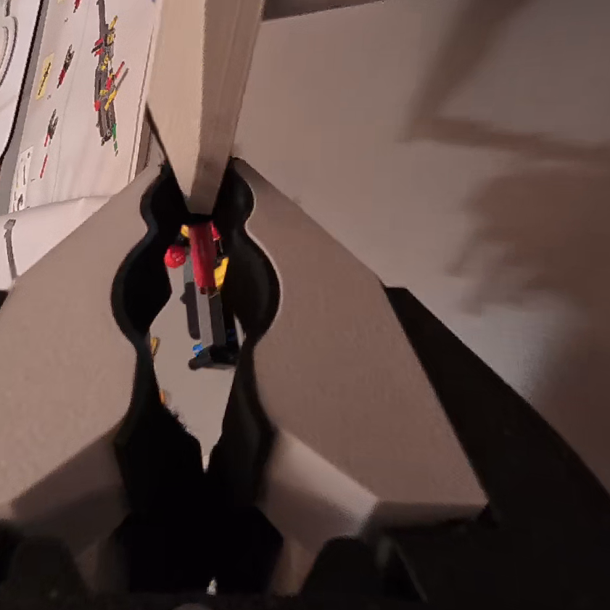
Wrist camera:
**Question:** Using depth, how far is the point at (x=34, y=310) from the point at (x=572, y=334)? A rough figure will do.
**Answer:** 0.12 m

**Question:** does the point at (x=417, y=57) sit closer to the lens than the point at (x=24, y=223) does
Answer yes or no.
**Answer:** Yes

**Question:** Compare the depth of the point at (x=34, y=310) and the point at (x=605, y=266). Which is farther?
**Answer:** The point at (x=605, y=266)

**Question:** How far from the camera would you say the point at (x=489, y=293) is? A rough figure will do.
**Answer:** 0.16 m

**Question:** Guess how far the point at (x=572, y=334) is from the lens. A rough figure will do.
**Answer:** 0.15 m

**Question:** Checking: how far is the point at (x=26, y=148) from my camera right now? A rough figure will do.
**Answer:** 0.41 m

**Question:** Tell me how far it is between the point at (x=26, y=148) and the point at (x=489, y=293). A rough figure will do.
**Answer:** 0.38 m

